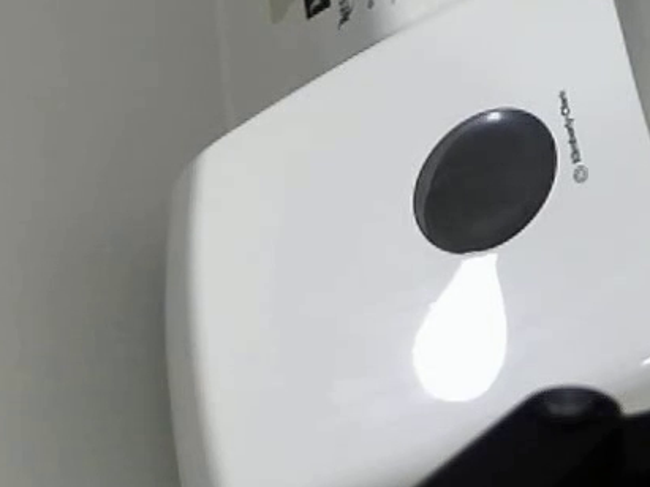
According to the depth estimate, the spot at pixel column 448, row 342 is 515 mm from the camera.
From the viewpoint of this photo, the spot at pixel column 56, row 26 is 774 mm away.
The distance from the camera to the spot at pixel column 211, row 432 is 617 mm.
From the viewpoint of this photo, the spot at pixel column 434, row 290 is 528 mm away.
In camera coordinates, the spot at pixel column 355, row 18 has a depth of 817 mm.
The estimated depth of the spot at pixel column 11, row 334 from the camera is 657 mm.
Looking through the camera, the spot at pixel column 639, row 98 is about 471 mm away.
